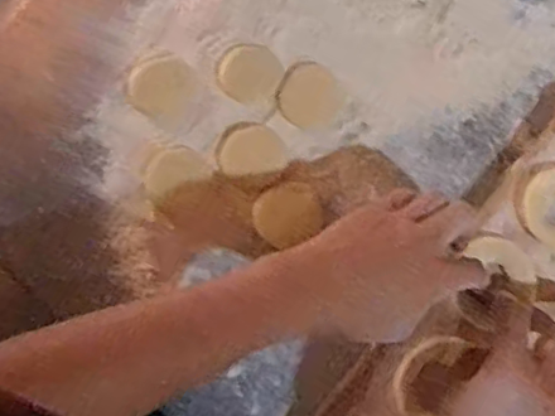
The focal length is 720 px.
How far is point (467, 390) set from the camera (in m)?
0.467

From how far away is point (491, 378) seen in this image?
0.468 meters

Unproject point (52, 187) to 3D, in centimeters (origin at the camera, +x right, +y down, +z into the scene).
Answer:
(-17.1, -1.8, 57.7)

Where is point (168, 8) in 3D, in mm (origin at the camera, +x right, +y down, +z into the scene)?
(-88, -161, 579)

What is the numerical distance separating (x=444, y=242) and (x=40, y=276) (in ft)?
0.989

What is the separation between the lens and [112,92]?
579 millimetres

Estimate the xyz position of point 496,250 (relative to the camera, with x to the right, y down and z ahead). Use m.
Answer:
(0.167, 0.032, 0.548)

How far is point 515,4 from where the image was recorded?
592mm

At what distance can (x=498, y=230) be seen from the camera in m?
0.551

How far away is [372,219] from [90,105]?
0.808 feet

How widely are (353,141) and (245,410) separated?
0.216 m

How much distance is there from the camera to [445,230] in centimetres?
49.0

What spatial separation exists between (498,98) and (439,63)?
2.26 inches

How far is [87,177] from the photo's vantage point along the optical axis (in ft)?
1.884

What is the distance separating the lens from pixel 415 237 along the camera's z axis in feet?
1.583

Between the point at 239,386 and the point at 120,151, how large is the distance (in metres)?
0.198

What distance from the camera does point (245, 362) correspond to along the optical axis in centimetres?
56.3

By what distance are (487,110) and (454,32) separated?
2.82 inches
